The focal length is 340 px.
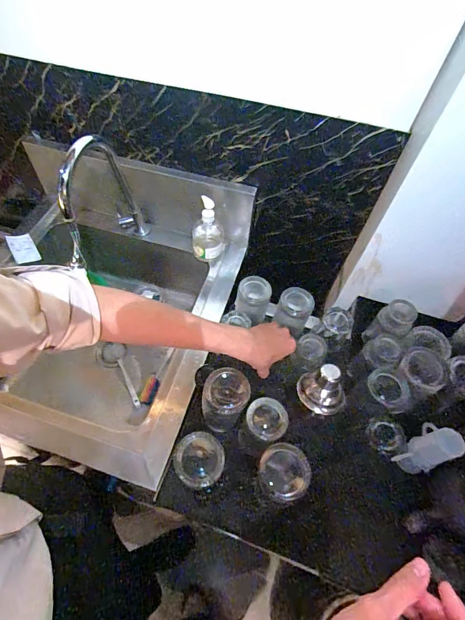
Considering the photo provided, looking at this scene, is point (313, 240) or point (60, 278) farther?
point (313, 240)

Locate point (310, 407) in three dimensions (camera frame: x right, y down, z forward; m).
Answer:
(0.135, 0.167, 0.605)

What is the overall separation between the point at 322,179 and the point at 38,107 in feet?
2.164

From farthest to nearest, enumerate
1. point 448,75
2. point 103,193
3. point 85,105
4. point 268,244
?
point 268,244, point 103,193, point 85,105, point 448,75

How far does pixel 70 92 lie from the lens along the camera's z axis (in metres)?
0.686

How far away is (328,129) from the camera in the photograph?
647 millimetres

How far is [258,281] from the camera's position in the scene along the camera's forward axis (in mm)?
691

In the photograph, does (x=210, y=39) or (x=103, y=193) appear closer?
(x=210, y=39)

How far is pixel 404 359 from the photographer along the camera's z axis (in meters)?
0.631

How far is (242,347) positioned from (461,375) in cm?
39.8

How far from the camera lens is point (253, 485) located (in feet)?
2.060

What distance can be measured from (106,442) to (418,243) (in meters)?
0.728

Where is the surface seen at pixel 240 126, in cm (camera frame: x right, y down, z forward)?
(1.6, -38.2, 69.1)

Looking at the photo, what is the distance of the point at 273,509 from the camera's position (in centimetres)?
62.7

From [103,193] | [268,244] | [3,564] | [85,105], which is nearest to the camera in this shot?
[3,564]

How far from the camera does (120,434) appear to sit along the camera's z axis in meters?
0.674

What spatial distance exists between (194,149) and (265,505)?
749 millimetres

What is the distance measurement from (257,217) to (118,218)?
1.216 feet

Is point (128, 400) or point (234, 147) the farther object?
point (128, 400)

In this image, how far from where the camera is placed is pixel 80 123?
75.7cm

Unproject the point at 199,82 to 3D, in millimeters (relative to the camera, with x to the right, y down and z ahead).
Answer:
(-62, -434, 627)

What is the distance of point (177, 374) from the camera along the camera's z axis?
0.737 metres

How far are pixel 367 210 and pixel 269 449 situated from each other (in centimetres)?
55.7
